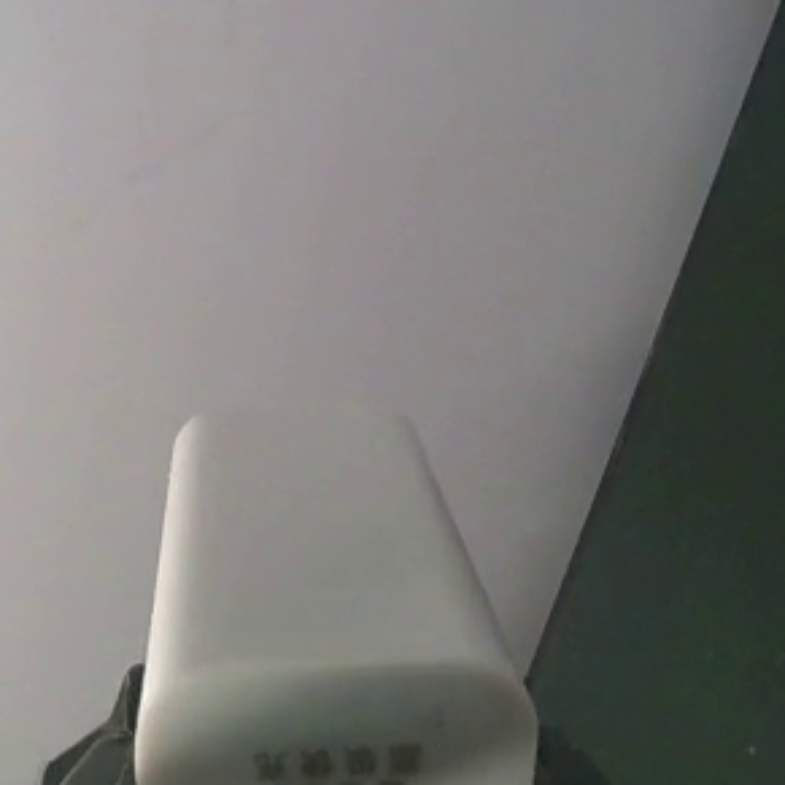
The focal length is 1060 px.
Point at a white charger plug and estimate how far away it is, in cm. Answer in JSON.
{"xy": [335, 740], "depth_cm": 7.0}
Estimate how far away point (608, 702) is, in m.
0.544
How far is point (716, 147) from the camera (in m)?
0.669
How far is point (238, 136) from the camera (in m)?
0.596
